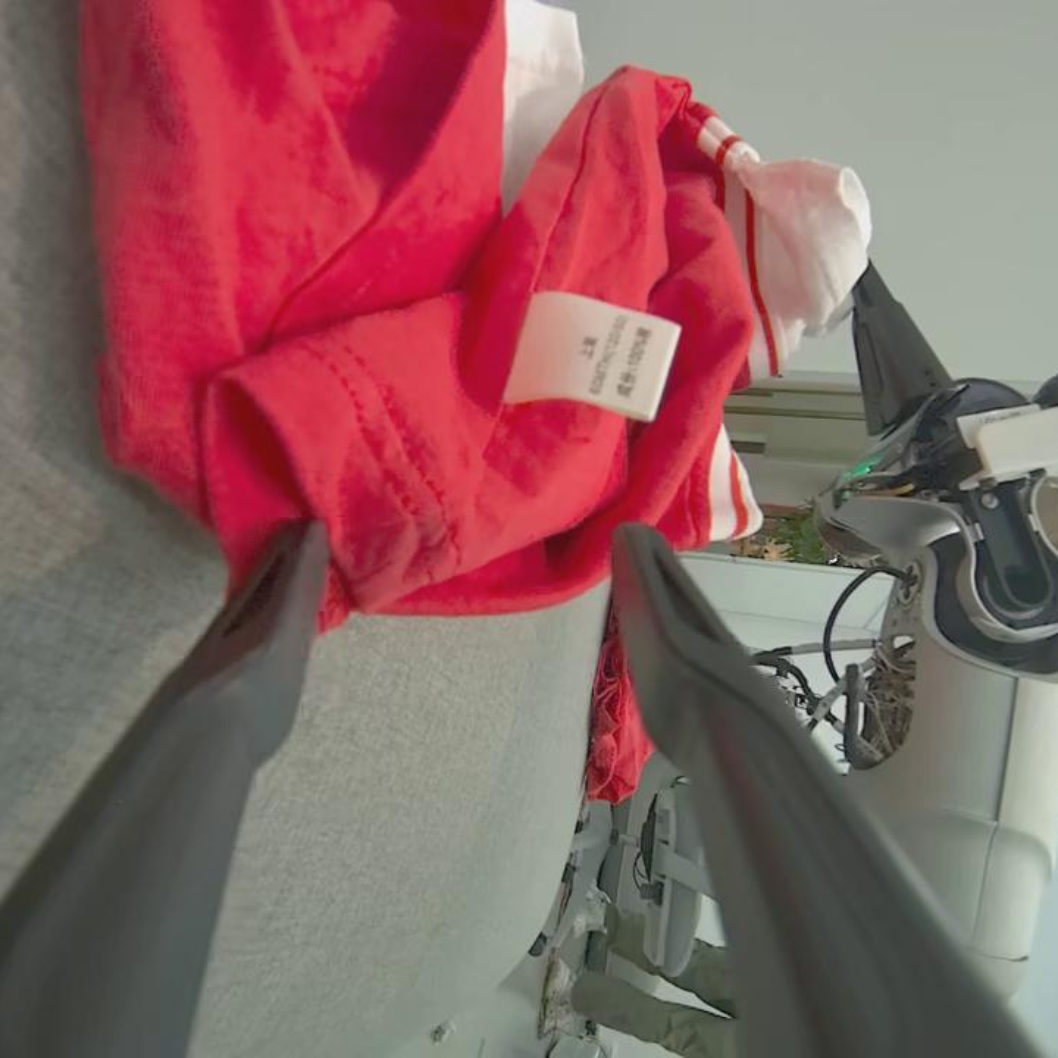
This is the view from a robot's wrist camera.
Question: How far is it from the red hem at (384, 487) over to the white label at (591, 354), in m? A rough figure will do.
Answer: Estimated: 0.05 meters.

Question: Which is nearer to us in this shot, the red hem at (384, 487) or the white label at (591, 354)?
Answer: The red hem, it seems.

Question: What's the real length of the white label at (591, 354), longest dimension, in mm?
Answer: It's 27 millimeters long.

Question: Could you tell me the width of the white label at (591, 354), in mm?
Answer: Approximately 19 millimeters.

